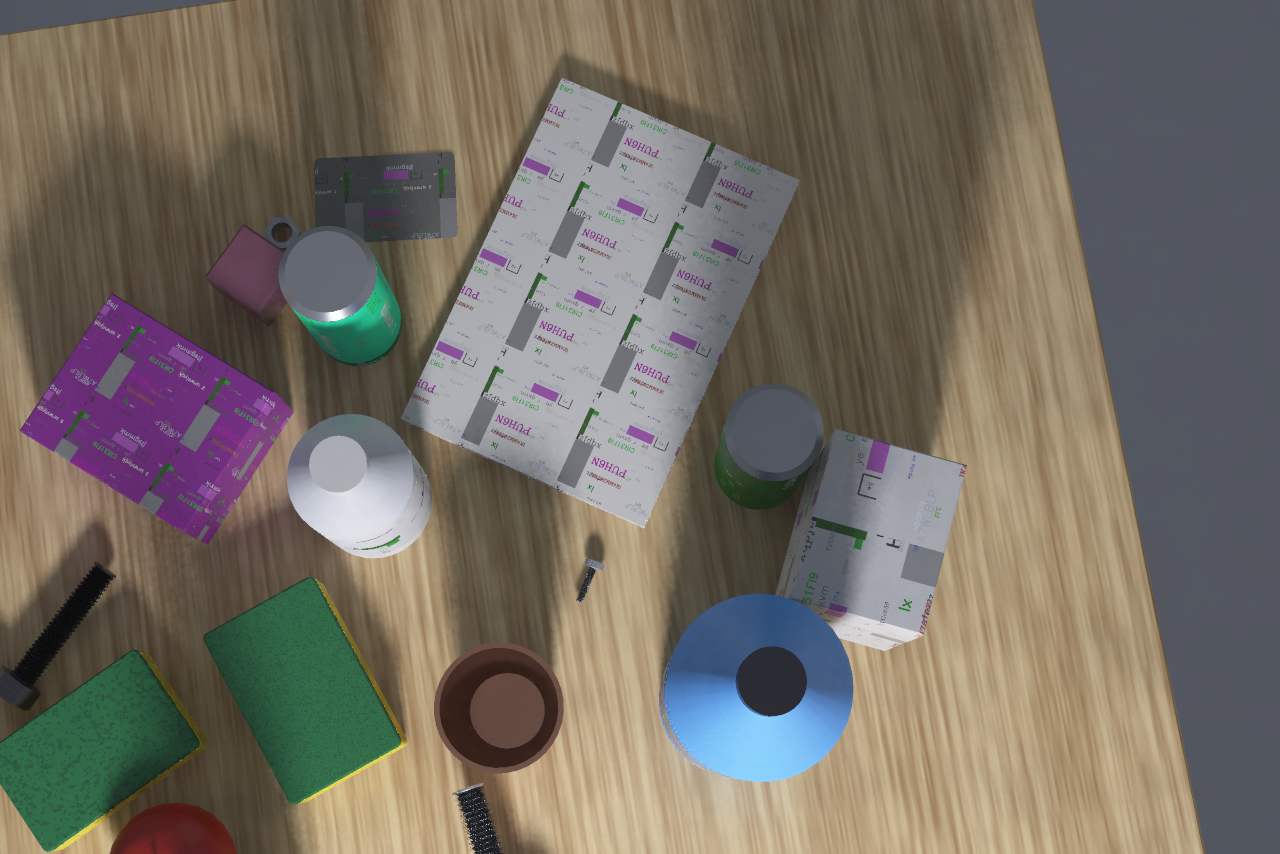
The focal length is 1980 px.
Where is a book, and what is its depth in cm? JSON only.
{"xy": [601, 302], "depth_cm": 119.1}
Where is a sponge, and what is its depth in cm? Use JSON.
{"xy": [97, 750], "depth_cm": 112.6}
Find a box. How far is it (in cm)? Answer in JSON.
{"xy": [158, 419], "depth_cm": 112.0}
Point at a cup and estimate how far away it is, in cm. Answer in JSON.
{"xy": [498, 707], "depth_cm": 115.7}
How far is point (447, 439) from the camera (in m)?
1.186
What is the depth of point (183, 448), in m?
1.117
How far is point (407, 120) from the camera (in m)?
1.219
